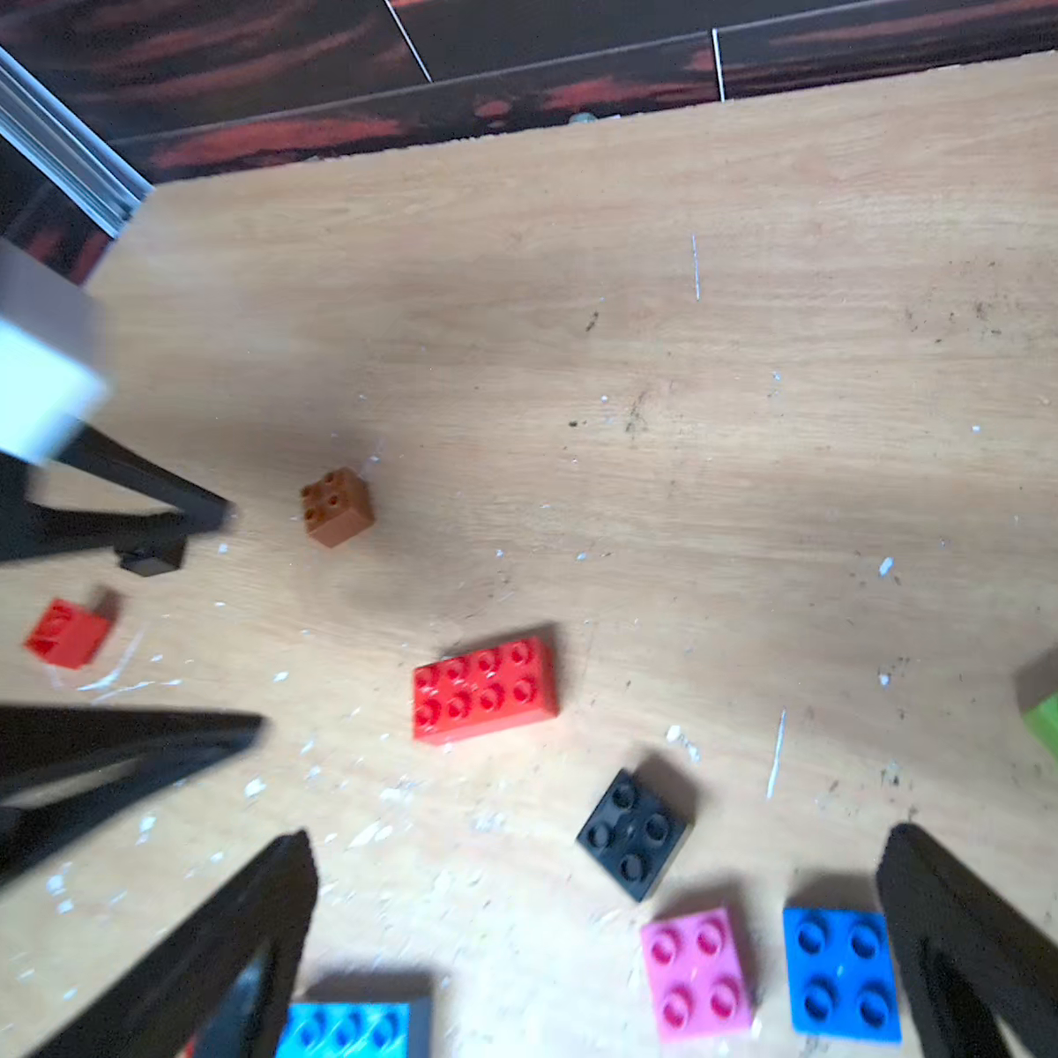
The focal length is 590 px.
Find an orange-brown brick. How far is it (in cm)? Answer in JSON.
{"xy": [333, 501], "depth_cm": 34.1}
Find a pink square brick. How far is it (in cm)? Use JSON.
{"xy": [697, 986], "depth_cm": 19.9}
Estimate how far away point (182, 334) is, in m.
0.51
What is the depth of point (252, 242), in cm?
53.7
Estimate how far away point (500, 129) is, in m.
0.49
